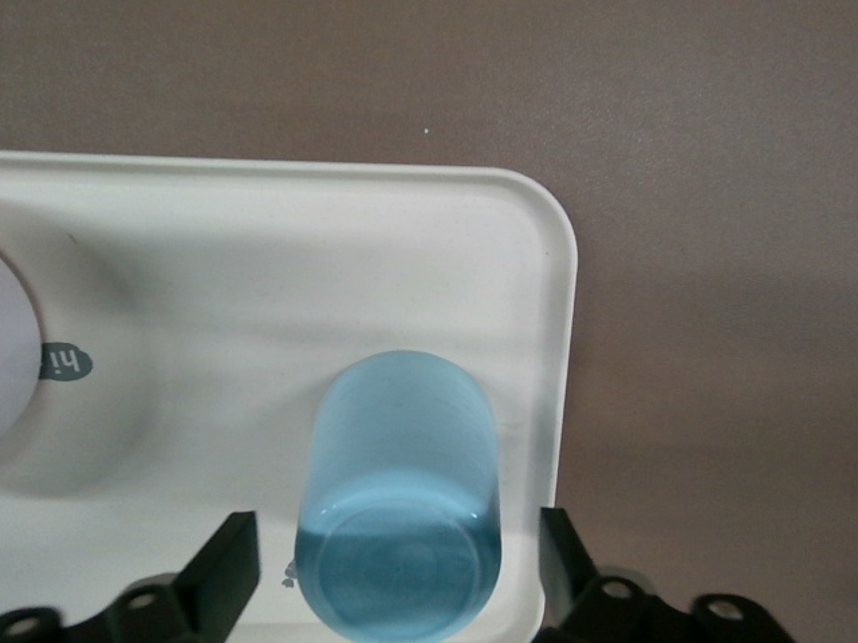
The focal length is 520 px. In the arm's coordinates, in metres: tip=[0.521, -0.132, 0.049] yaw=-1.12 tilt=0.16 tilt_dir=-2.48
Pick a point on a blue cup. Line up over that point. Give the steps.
Blue cup: at (401, 498)
Where the gripper would land: (400, 523)
Error right in the image ≈ 0.002 m
Error up in the image ≈ 0.027 m
Image right, in the arm's axes = (cos(yaw), sin(yaw)) = (cos(-1.12), sin(-1.12)) = (0.436, -0.900)
Image up, in the arm's axes = (-sin(yaw), cos(yaw)) = (0.900, 0.436)
Move = error right × image right + error up × image up = 0.002 × (0.436, -0.900) + 0.027 × (0.900, 0.436) = (0.025, 0.010) m
Goal = tip + move = (0.521, -0.132) + (0.025, 0.010) = (0.546, -0.122) m
Length of the move = √(0.025² + 0.010²) = 0.027 m
Lined up already (within 0.02 m)? 0.027 ≥ 0.02, so no
